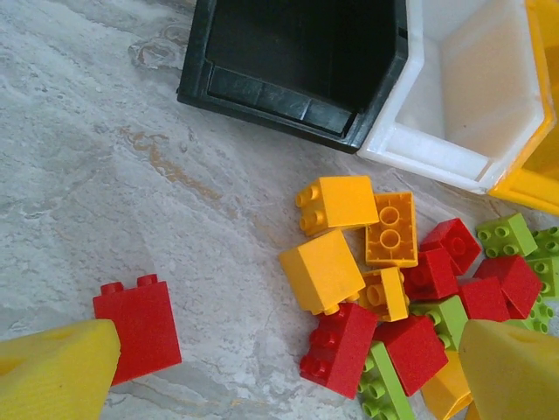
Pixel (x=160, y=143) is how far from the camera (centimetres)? ~21.0 cm
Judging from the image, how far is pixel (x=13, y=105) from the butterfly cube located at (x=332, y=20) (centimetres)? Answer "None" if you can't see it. None
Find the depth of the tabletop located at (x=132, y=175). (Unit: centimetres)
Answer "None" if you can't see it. ~19.9 cm
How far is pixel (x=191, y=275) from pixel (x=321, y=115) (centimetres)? ~12.5 cm
